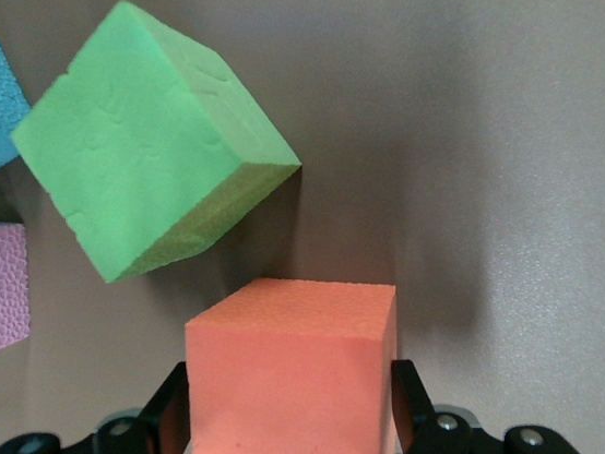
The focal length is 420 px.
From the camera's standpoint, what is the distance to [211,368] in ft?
0.41

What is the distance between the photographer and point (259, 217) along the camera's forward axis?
17.8 centimetres

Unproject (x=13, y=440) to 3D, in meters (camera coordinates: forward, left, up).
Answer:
(0.105, 0.069, -0.051)

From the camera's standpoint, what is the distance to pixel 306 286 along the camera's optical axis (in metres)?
0.17

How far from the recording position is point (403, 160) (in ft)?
0.52

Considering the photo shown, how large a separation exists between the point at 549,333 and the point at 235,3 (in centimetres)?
17.6

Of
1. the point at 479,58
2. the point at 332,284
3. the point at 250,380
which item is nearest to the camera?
the point at 250,380

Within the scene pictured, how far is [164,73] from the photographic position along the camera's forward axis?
0.386 feet

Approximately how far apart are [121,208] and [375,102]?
97 mm

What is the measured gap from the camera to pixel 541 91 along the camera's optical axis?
142mm

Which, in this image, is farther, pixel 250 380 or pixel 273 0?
pixel 273 0

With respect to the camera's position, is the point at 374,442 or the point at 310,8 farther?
the point at 310,8

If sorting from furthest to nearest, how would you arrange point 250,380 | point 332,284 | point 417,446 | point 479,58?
1. point 332,284
2. point 479,58
3. point 250,380
4. point 417,446

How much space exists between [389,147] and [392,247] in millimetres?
38

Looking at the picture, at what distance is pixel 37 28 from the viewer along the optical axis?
198 mm

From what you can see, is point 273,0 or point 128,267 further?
point 273,0

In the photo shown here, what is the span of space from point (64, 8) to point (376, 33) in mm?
142

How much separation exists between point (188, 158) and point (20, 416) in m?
0.20

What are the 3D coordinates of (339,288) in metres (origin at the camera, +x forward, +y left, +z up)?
(0.161, -0.014, -0.023)

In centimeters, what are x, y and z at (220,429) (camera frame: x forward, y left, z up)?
(12.5, 2.4, -5.9)

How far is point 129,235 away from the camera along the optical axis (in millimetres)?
125

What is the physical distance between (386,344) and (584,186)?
9.0 cm

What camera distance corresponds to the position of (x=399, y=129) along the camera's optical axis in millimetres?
157
